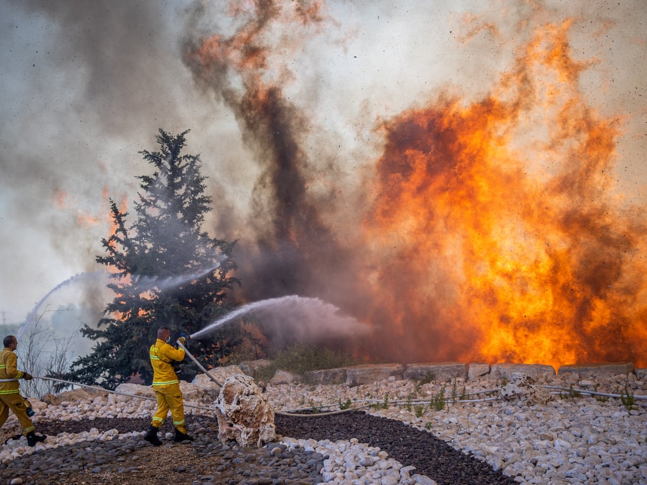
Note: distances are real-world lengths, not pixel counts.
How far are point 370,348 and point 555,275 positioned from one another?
7108 mm

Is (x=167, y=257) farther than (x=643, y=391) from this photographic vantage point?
Yes

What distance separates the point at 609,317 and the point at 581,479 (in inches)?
444

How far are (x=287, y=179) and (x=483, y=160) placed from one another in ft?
27.9

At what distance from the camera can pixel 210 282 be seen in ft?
53.5

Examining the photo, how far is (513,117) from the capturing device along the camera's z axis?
17.4 m

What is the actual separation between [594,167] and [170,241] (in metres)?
14.7

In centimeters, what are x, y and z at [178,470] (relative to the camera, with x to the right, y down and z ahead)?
(-217, 340, 692)

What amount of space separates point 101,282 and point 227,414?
15.0 metres

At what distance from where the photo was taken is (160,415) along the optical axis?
822 cm

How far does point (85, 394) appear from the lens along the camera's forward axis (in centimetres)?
1198

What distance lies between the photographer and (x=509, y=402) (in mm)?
10055

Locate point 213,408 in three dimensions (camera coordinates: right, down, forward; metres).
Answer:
(-1.98, 2.99, 8.37)

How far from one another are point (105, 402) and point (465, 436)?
8655 mm

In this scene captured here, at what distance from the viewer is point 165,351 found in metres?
8.24

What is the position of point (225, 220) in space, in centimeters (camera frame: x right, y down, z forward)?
(-464, -101, 2188)

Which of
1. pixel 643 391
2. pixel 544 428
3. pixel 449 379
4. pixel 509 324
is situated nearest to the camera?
pixel 544 428

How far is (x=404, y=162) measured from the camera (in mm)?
19271

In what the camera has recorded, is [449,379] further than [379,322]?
No

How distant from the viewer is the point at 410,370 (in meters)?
13.9

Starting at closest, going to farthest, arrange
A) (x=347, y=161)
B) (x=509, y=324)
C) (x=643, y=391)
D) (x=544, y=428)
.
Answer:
(x=544, y=428) → (x=643, y=391) → (x=509, y=324) → (x=347, y=161)

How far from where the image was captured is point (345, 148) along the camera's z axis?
20.7 metres

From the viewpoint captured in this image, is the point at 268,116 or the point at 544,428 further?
the point at 268,116
